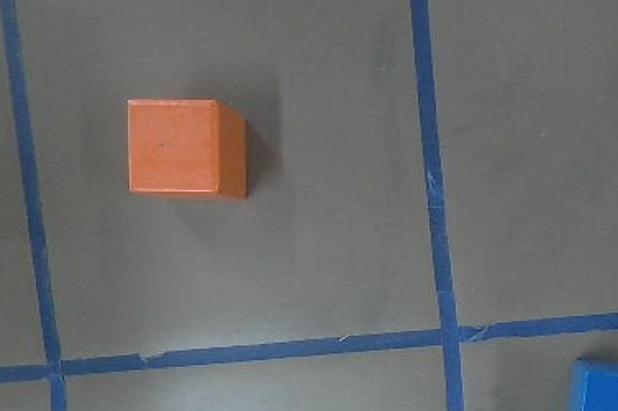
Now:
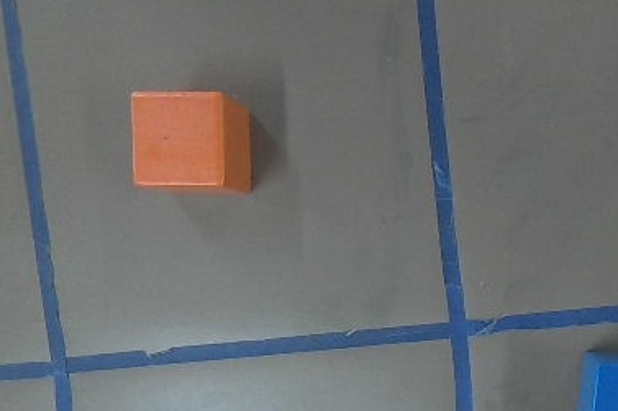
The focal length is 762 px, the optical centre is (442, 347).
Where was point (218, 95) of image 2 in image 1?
[214, 103]
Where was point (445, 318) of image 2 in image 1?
[436, 325]
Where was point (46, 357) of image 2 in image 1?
[42, 360]
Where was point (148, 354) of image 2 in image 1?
[143, 358]
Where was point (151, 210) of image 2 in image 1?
[147, 216]
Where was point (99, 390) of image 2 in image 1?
[94, 393]
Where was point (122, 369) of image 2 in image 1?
[117, 372]
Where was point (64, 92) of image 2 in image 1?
[63, 99]
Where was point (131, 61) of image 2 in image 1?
[129, 68]
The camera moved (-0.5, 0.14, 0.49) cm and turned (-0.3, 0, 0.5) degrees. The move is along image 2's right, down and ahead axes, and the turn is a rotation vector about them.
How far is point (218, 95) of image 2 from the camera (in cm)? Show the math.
In image 1: (214, 103)
Lens distortion: small
Corrected for the turn = (214, 103) rotated by (0.3, 0, -0.5) degrees = (211, 101)
Shift in x = 211 - 218 = -7 px, too small to triangulate
Depth ≈ 39.5 cm
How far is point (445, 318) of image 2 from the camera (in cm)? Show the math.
In image 1: (436, 325)
Lens distortion: small
Corrected for the turn = (436, 325) rotated by (0.3, 0, -0.5) degrees = (436, 321)
Shift in x = 436 - 445 = -9 px, too small to triangulate
Depth ≈ 45.0 cm
